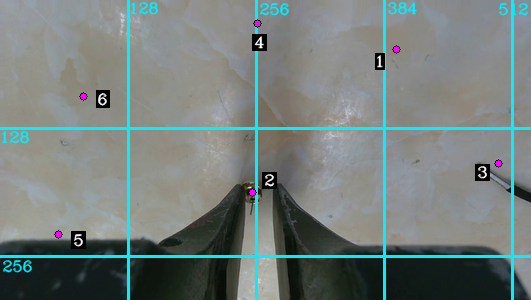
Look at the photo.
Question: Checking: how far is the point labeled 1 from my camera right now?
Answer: 4.6 inches

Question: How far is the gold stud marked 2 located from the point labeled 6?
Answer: 3.9 inches

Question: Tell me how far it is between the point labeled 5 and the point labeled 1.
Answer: 8.7 inches

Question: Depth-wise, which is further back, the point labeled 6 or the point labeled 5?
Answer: the point labeled 5

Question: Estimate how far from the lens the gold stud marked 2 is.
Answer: 5.9 inches

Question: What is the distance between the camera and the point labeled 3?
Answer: 5.4 inches

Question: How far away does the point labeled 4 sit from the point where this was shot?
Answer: 4.5 inches

